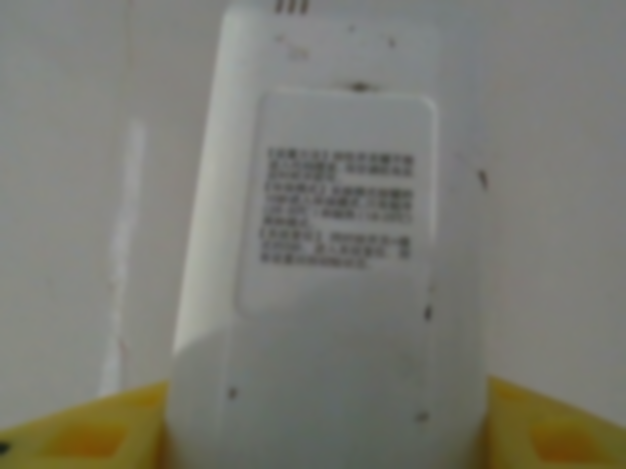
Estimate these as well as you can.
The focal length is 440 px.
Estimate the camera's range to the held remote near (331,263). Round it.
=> 8 centimeters
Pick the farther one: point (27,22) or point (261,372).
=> point (27,22)
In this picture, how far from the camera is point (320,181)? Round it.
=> 8 centimeters
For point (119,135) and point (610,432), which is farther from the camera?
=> point (119,135)
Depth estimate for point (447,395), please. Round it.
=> 7 centimeters
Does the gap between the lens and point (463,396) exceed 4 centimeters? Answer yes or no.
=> yes
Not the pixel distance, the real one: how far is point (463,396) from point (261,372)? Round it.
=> 3 centimeters
